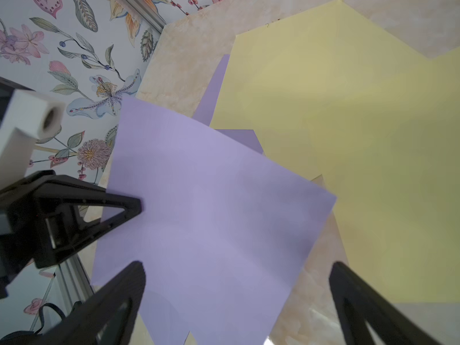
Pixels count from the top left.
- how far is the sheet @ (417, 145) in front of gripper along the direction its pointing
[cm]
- 11.5 centimeters.
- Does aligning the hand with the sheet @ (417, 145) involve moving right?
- Yes.
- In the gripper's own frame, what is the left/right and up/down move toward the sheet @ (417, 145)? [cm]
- Right: 17.3 centimeters, then up: 2.1 centimeters.
